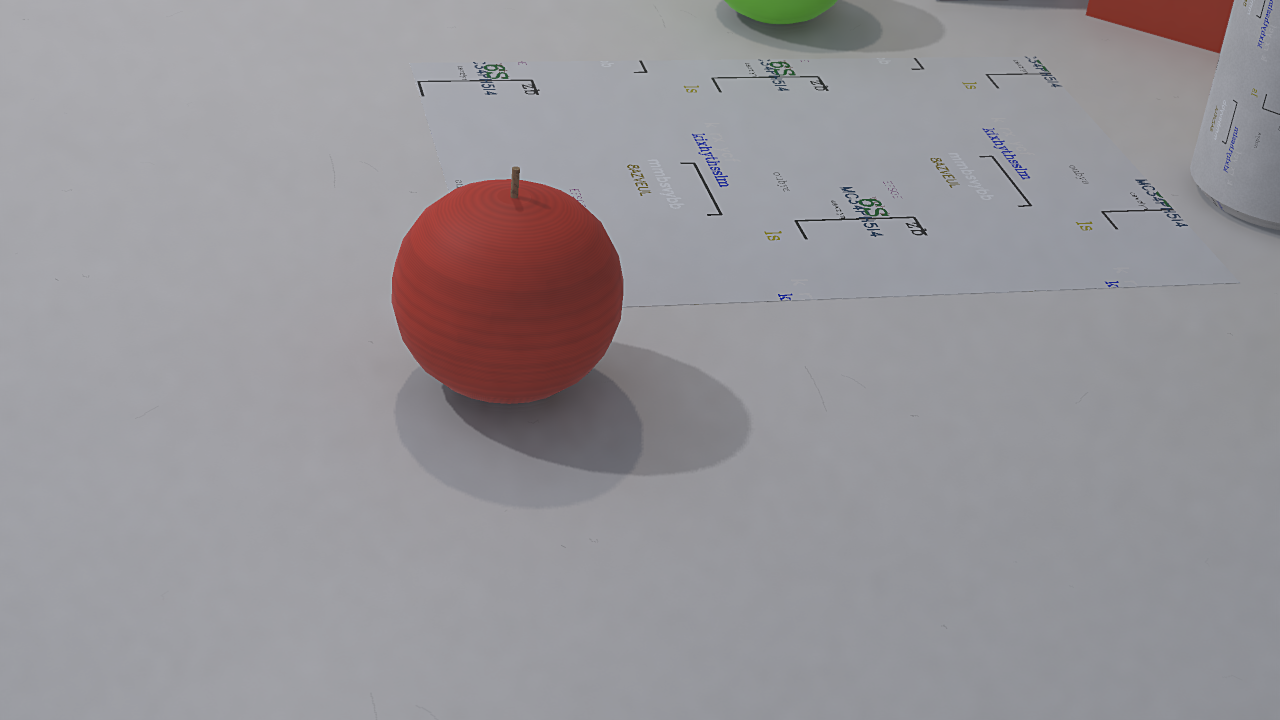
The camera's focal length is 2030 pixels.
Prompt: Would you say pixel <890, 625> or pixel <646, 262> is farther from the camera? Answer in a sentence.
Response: Pixel <646, 262> is deeper.

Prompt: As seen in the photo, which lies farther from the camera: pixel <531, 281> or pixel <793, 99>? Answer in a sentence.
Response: The farther one is pixel <793, 99>.

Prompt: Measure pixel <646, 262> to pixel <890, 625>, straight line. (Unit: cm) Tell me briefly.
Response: 21.5 centimeters

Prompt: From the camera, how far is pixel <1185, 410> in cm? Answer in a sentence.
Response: Pixel <1185, 410> sits about 70.9 centimeters away.

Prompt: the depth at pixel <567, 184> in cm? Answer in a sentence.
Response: Its depth is about 80.9 centimeters.

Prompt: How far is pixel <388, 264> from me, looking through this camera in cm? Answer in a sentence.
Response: Its depth is about 74.4 centimeters.

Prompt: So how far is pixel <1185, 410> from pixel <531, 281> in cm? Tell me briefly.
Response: Roughly 24.1 centimeters.

